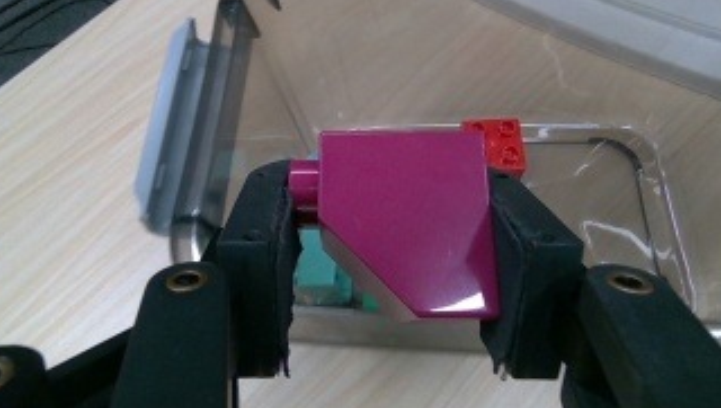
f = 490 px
Between the point at (x=395, y=1) and the point at (x=469, y=303), the lens is nearest to the point at (x=469, y=303).
The estimated depth of the point at (x=327, y=406) from the camera is 25.1 cm.
In camera coordinates, the point at (x=413, y=233) has a depth of 9.1 cm.
Comparing the point at (x=215, y=102) and the point at (x=399, y=384), the smaller distance from the camera belongs to the point at (x=215, y=102).
The distance between the lens and the point at (x=699, y=5) is 28.6 cm.
